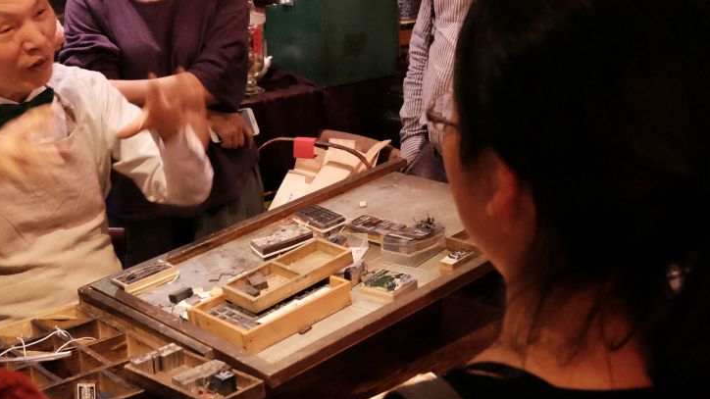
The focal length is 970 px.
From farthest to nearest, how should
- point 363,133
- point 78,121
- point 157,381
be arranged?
1. point 363,133
2. point 78,121
3. point 157,381

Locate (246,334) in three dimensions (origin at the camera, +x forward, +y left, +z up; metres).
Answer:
(1.58, 0.17, -0.22)

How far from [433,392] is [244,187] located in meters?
2.00

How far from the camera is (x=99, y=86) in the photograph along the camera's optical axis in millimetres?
2202

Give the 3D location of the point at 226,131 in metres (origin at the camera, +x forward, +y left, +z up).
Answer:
(2.57, 0.34, 0.18)

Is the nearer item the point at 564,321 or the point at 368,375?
the point at 564,321

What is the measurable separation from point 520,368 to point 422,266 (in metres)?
1.17

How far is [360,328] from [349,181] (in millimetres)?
701

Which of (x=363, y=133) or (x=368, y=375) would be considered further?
(x=363, y=133)

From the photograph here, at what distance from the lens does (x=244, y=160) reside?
8.62 feet

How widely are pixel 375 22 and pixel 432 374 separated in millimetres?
2247

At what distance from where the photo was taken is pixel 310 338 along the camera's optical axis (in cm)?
163

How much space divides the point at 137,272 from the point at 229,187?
2.52 feet

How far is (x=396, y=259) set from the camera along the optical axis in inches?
75.7

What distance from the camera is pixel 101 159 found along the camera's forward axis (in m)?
2.18

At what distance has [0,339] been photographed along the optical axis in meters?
1.65

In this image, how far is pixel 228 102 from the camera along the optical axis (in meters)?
2.68

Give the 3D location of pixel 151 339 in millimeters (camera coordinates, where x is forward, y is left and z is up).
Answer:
(1657, 342, -233)

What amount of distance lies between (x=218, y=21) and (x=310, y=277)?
1.14 meters

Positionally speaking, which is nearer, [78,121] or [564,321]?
[564,321]

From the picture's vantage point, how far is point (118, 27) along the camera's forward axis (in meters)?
2.59

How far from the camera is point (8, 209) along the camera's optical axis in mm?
1998

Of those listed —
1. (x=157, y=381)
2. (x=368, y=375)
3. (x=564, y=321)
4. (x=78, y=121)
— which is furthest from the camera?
(x=78, y=121)
